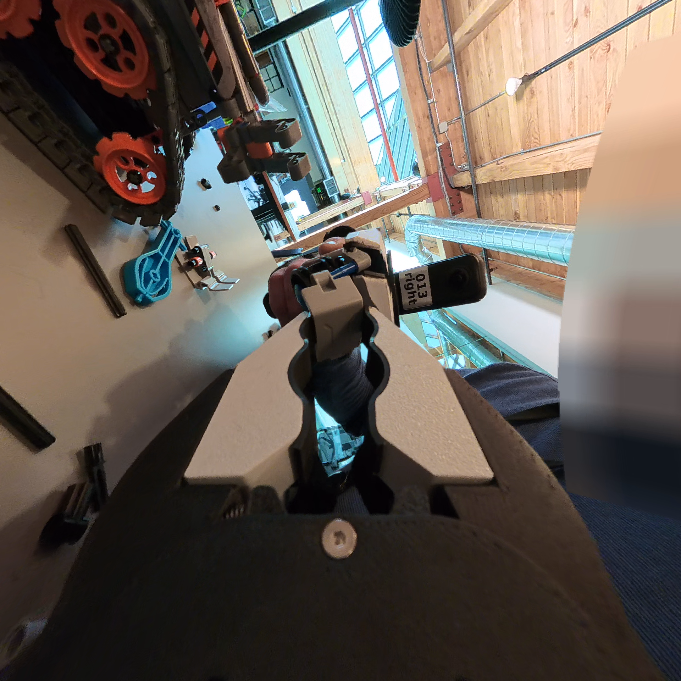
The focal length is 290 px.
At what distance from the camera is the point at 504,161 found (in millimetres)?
2899

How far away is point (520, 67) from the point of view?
8.334 ft

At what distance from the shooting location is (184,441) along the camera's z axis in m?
0.07

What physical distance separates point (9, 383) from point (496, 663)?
142mm

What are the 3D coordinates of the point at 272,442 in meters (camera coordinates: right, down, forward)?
(-0.017, 0.025, 0.070)

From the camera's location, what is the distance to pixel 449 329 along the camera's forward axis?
13.644 ft

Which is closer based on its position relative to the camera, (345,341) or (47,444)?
(47,444)

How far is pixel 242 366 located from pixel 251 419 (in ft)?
0.08

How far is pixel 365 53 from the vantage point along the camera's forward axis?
4689 mm

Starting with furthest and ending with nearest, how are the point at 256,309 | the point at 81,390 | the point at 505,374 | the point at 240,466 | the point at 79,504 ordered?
1. the point at 505,374
2. the point at 256,309
3. the point at 81,390
4. the point at 79,504
5. the point at 240,466

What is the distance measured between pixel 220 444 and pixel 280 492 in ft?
0.06

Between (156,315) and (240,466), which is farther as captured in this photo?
(156,315)

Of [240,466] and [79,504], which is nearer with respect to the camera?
[240,466]

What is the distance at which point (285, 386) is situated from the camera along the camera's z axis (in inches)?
3.39

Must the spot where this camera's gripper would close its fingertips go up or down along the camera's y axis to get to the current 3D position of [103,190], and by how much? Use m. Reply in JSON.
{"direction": "up", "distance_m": 0.074}

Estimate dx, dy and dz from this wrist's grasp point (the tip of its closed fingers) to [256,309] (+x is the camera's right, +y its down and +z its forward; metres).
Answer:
(-0.112, -0.026, 0.230)

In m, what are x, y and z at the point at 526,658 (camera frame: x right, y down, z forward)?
(0.024, 0.042, 0.038)

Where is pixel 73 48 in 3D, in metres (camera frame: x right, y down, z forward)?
(-0.120, -0.132, 0.129)

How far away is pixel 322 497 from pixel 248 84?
0.32 m

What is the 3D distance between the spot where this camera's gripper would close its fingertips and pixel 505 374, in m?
0.35

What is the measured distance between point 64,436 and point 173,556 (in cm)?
8.9

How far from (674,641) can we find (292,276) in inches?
11.58

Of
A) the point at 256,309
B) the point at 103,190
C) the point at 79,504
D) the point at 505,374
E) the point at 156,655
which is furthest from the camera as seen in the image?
the point at 505,374

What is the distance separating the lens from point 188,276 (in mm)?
233

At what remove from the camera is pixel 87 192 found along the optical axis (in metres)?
0.16

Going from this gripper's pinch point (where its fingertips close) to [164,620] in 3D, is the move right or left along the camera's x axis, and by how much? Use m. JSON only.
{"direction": "left", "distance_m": 0.025}

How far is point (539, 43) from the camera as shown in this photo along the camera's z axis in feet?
7.55
